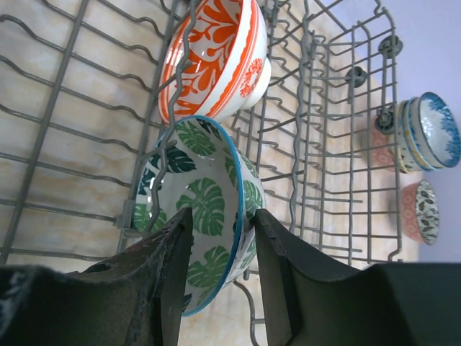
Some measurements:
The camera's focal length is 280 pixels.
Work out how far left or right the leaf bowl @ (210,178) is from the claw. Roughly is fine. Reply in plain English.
Approximately 1 centimeter left.

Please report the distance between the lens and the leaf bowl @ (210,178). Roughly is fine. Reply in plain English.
It's 22 centimeters away.

